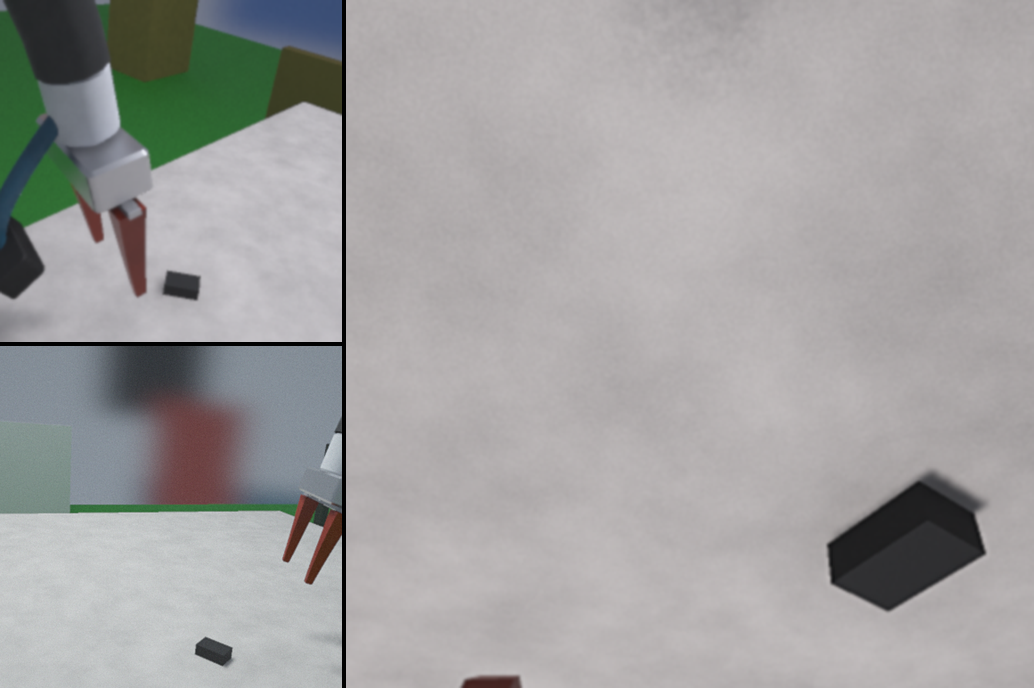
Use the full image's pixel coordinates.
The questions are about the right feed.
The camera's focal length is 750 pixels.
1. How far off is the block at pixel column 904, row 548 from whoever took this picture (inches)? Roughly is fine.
9 inches
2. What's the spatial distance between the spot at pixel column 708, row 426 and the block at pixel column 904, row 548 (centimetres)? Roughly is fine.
7 centimetres
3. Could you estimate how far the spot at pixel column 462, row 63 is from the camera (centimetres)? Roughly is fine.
16 centimetres
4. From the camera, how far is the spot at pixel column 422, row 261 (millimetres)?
192 millimetres
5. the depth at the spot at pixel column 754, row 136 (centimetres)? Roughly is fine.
17 centimetres
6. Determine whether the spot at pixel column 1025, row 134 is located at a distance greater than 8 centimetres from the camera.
yes
